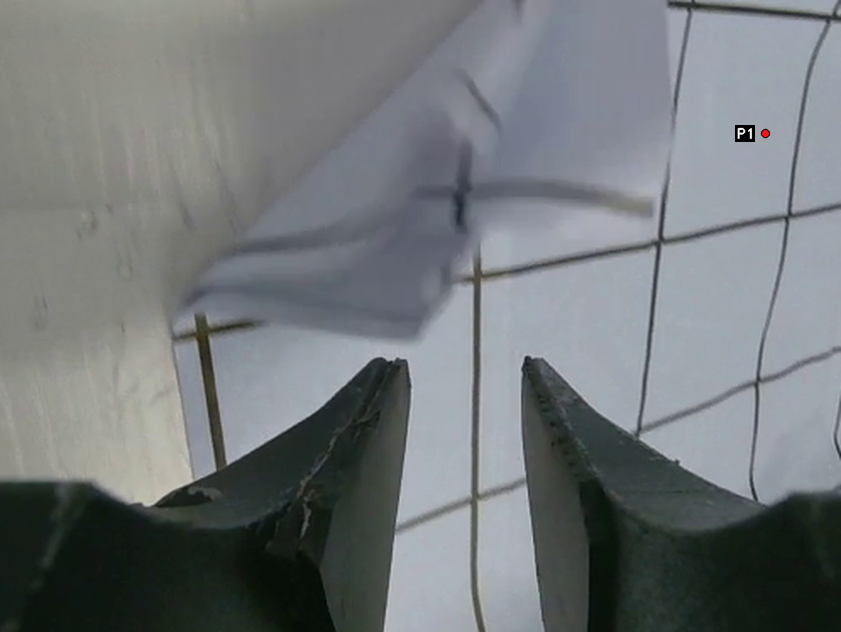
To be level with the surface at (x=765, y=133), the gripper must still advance 14.1 centimeters.
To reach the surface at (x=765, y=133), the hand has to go right.
